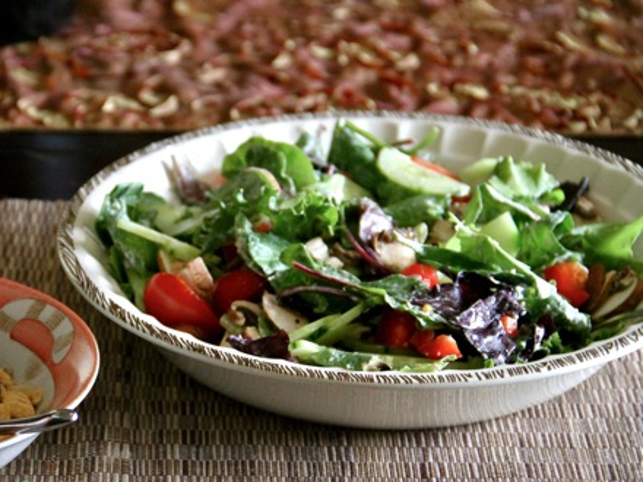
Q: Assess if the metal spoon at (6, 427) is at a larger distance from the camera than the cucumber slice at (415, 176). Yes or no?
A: No.
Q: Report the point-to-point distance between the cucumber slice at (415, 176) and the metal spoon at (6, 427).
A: 27.4 centimeters.
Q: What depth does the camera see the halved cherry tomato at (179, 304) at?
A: 80.3 centimeters.
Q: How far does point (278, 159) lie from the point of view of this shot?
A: 88.8 centimeters.
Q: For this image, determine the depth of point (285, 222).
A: 83.0 centimeters.
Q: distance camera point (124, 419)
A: 80.1 centimeters.
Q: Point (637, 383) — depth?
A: 84.1 centimeters.
